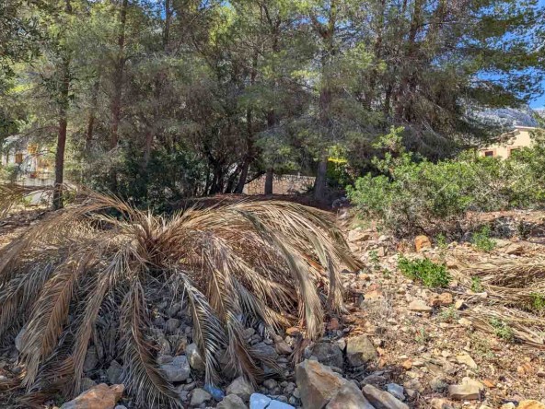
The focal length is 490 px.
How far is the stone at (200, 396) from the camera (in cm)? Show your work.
Edge pixels: (190, 397), (211, 397)
Real size ≈ 13.3 cm
Size in the image = 211 - 190 = 21 px
Depth = focal length * real size / size in the image = 490 * 13.3 / 21 = 310.3 cm
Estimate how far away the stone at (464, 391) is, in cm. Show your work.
Edge pixels: (447, 391), (481, 391)
Real size ≈ 21.1 cm
Size in the image = 481 - 447 = 34 px
Depth = focal length * real size / size in the image = 490 * 21.1 / 34 = 304.1 cm
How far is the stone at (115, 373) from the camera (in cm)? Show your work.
Edge pixels: (114, 359), (114, 384)
Real size ≈ 16.8 cm
Size in the image = 384 - 359 = 25 px
Depth = focal length * real size / size in the image = 490 * 16.8 / 25 = 329.3 cm
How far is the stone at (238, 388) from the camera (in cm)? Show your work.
Edge pixels: (230, 383), (249, 397)
Real size ≈ 15.5 cm
Size in the image = sqrt((249 - 230)^2 + (397 - 383)^2) = 24 px
Depth = focal length * real size / size in the image = 490 * 15.5 / 24 = 316.5 cm
